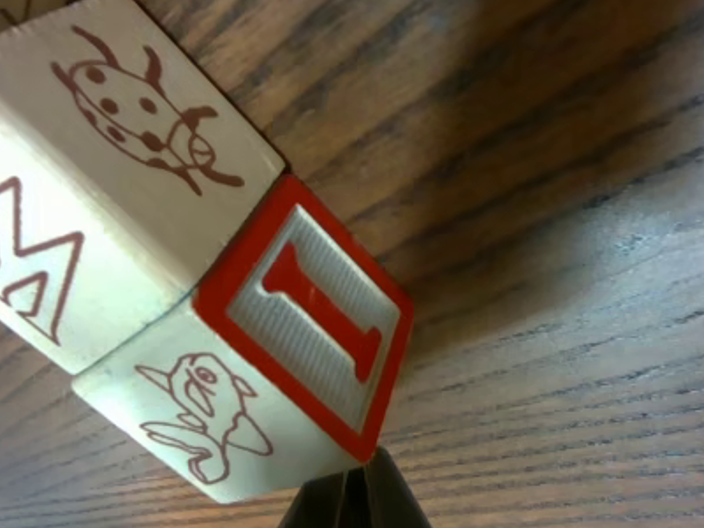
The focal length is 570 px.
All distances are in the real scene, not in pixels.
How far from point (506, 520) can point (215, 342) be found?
0.281ft

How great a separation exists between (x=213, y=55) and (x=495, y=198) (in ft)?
0.135

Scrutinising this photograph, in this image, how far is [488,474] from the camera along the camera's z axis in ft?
0.362

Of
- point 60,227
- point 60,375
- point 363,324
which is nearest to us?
point 60,227

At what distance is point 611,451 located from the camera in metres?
0.097

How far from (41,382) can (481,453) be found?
104 millimetres

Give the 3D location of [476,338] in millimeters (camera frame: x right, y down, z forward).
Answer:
(20, 12, 91)

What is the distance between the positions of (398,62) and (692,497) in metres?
0.089

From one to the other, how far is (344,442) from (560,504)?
0.063 m

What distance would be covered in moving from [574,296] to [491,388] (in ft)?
0.078

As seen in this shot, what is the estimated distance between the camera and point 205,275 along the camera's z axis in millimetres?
63

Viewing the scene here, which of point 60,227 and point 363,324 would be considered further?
point 363,324

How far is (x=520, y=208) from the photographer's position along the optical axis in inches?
2.96

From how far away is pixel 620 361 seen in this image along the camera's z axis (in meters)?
0.085

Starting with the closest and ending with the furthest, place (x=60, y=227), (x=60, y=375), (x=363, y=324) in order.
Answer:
(x=60, y=227) < (x=363, y=324) < (x=60, y=375)

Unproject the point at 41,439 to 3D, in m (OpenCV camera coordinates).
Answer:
(-0.085, 0.048, 0.155)

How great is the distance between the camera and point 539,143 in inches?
2.73

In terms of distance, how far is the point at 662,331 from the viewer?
0.264ft

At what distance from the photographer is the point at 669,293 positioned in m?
0.076

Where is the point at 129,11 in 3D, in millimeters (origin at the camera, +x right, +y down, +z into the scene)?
(-28, -31, 71)

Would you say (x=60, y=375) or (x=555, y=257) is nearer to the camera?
(x=555, y=257)

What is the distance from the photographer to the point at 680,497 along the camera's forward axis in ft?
0.325
